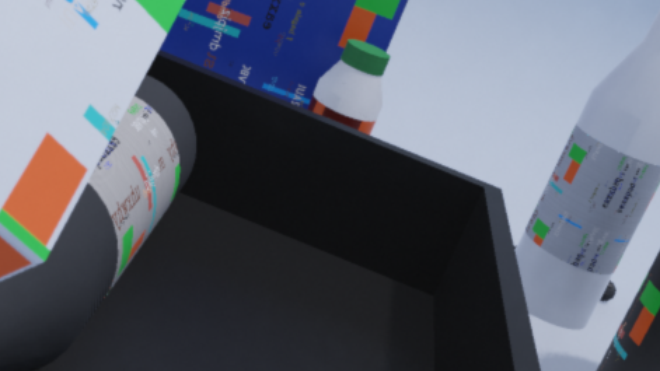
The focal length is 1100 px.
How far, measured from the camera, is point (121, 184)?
0.44 meters

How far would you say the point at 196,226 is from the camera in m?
0.60

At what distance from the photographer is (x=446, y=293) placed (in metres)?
0.61

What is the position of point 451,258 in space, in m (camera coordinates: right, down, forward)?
(0.069, 0.041, 0.632)

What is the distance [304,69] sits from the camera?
2.471ft

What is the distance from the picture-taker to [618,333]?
1.985 ft

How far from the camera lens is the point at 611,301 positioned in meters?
0.77

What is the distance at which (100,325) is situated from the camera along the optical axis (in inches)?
18.44

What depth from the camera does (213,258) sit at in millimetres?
573

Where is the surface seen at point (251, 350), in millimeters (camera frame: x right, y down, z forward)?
(-36, 74, 500)

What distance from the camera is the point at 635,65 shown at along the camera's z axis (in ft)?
2.13
